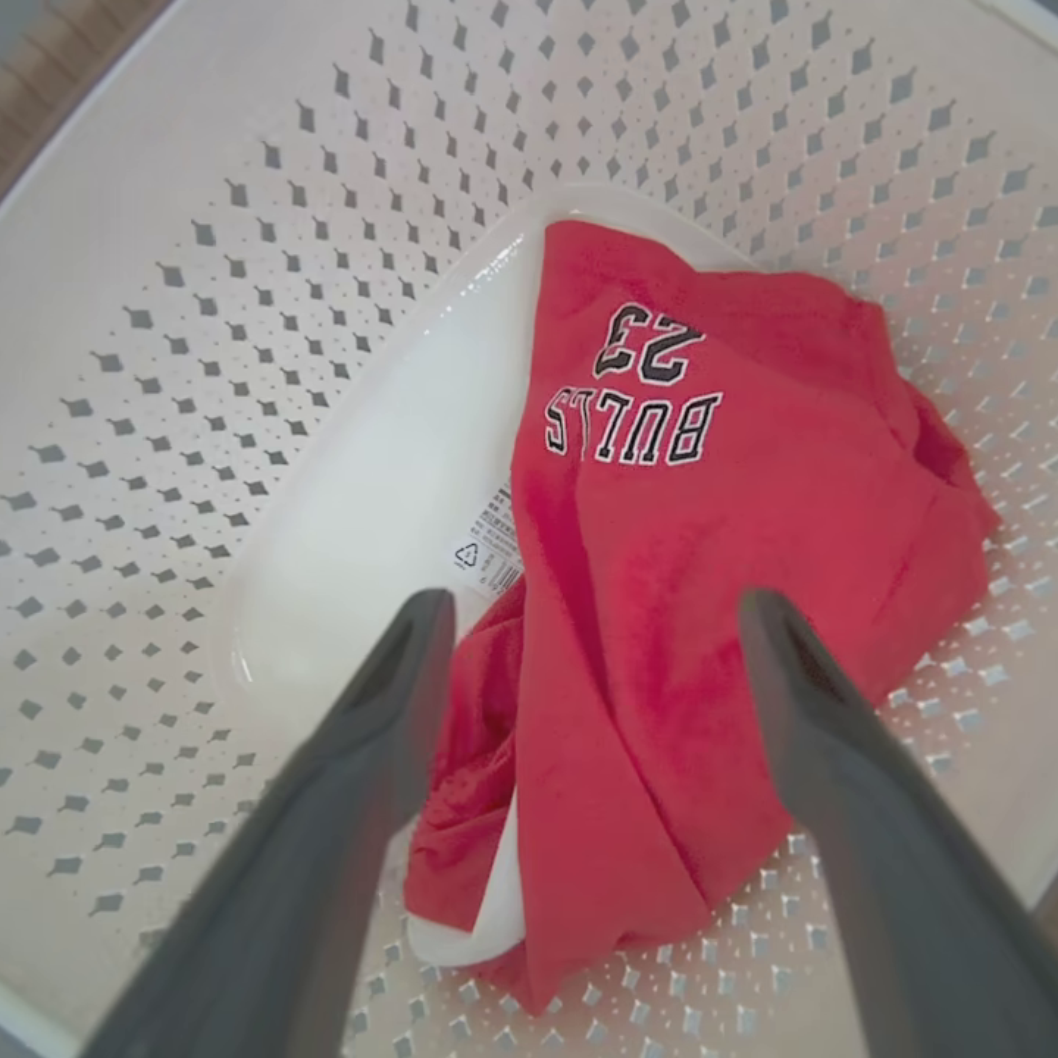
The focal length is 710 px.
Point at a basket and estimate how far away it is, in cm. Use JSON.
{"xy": [115, 468], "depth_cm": 19.2}
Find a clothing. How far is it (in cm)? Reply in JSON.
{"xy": [735, 460], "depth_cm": 20.7}
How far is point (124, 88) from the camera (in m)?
0.14
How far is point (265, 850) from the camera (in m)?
0.06
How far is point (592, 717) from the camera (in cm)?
20.2
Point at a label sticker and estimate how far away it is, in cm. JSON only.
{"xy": [487, 560], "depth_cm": 27.1}
